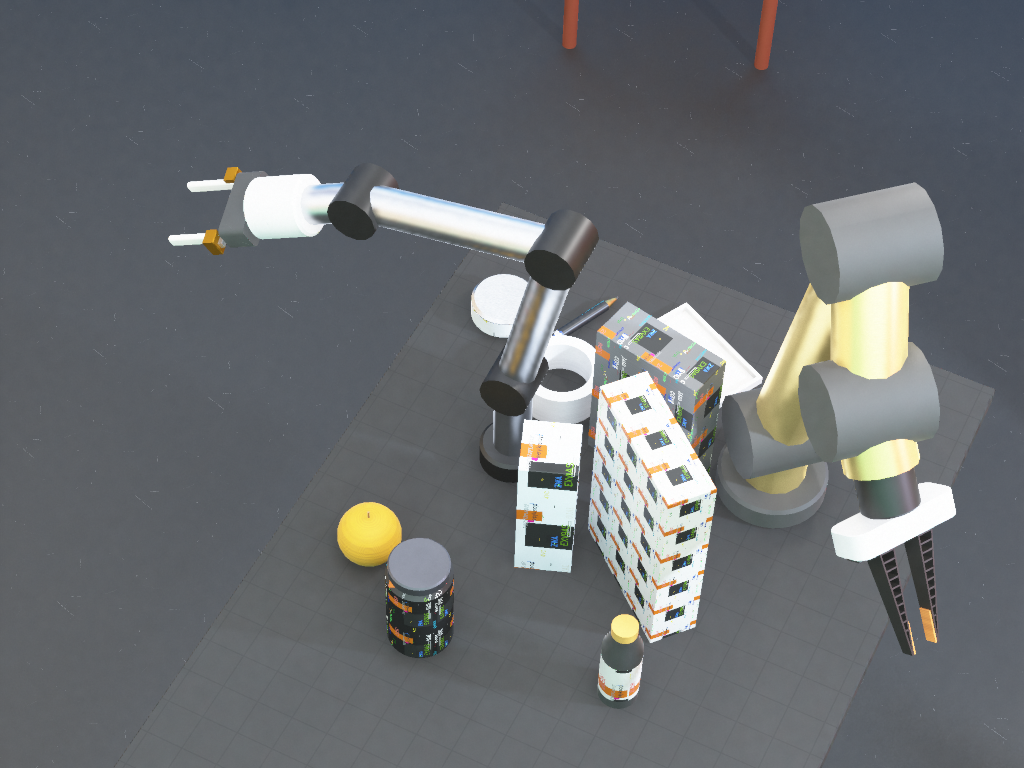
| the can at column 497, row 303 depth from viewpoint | 2.87 m |
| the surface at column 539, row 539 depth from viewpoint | 2.62 m |
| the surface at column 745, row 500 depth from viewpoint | 2.69 m |
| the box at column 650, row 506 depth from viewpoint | 2.45 m |
